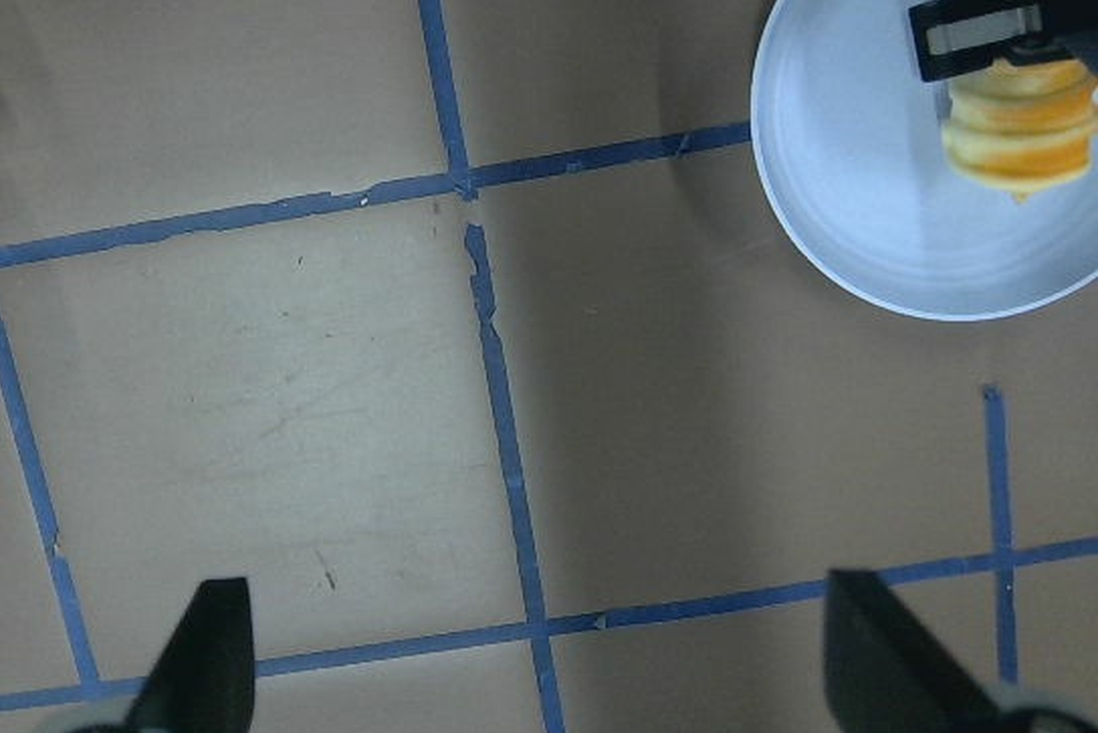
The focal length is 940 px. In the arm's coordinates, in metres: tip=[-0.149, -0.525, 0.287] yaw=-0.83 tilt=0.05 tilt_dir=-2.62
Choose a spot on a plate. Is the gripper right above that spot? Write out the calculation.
Plate: at (921, 241)
Where the gripper would land: (493, 281)
Gap right in the image ≈ 0.202 m
Gap up in the image ≈ 0.017 m
Image right, in the arm's axes = (cos(yaw), sin(yaw)) = (cos(-0.83), sin(-0.83)) = (0.675, -0.738)
Image up, in the arm's axes = (-sin(yaw), cos(yaw)) = (0.738, 0.675)
Move = gap right * image right + gap up * image up = 0.202 * (0.675, -0.738) + 0.017 * (0.738, 0.675) = (0.149, -0.138) m
Goal = tip + move = (-0.149, -0.525) + (0.149, -0.138) = (0.000, -0.663) m
Distance to move = sqrt(0.149^2 + (-0.138)^2) = 0.203 m
Lined up (within 0.02 m)? 0.203 >= 0.02, so no
